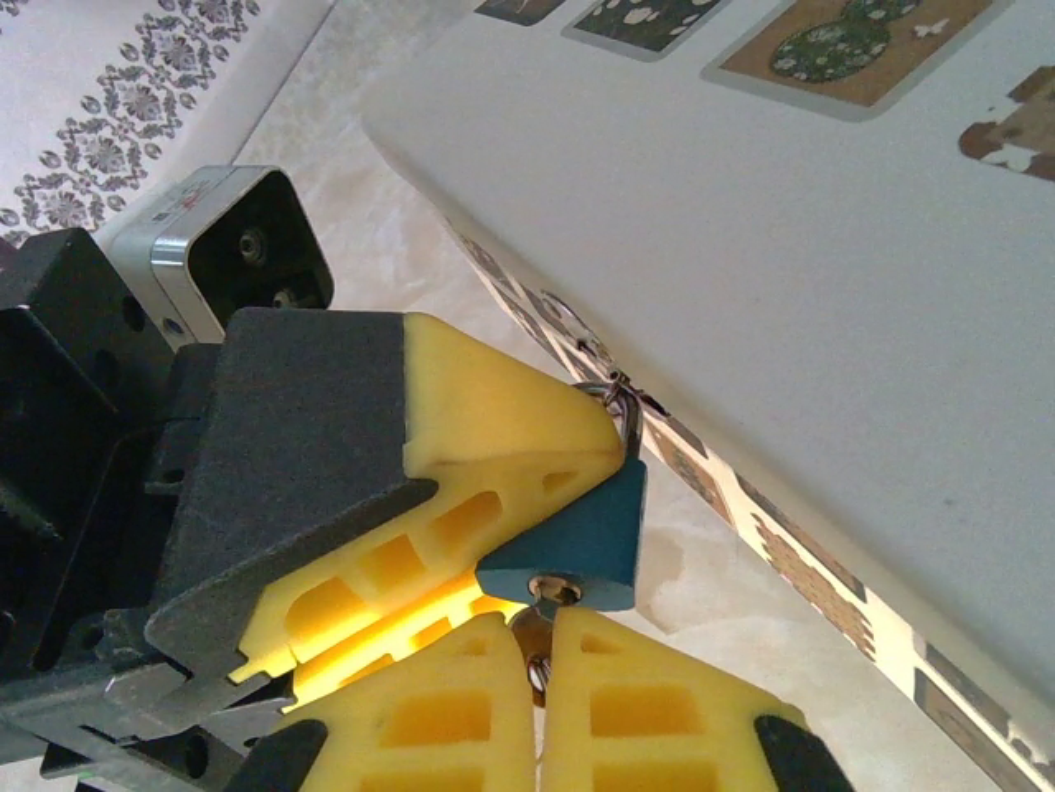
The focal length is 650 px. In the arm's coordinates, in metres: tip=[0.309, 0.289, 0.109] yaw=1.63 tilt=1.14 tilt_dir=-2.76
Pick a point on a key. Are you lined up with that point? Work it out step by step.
Key: pixel (539, 624)
Where the gripper would land if it went straight down: (746, 723)
Error right in the image ~ 0.006 m (as if seen from straight overhead; perspective puts the point's pixel left of the landing spot)
Error up in the image ~ 0.001 m
Image right, in the arm's axes = (cos(yaw), sin(yaw)) = (cos(1.63), sin(1.63)) = (-0.059, 0.998)
Image up, in the arm's axes = (-sin(yaw), cos(yaw)) = (-0.998, -0.059)
Move = error right * image right + error up * image up = 0.006 * (-0.059, 0.998) + 0.001 * (-0.998, -0.059) = (-0.001, 0.006) m
Target = tip + move = (0.309, 0.289) + (-0.001, 0.006) = (0.308, 0.295) m
Distance to move = sqrt((-0.001)**2 + 0.006**2) = 0.006 m
Lined up (within 0.02 m)? 0.006 < 0.02, so yes
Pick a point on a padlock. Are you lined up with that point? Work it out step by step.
Padlock: pixel (569, 525)
Where the gripper would land if it went straight down: (746, 723)
Error right in the image ~ 0.008 m (as if seen from straight overhead; perspective puts the point's pixel left of the landing spot)
Error up in the image ~ 0.017 m
Image right, in the arm's axes = (cos(yaw), sin(yaw)) = (cos(1.63), sin(1.63)) = (-0.059, 0.998)
Image up, in the arm's axes = (-sin(yaw), cos(yaw)) = (-0.998, -0.059)
Move = error right * image right + error up * image up = 0.008 * (-0.059, 0.998) + 0.017 * (-0.998, -0.059) = (-0.017, 0.007) m
Target = tip + move = (0.309, 0.289) + (-0.017, 0.007) = (0.292, 0.296) m
Distance to move = sqrt((-0.017)**2 + 0.007**2) = 0.018 m
Lined up (within 0.02 m)? 0.018 < 0.02, so yes
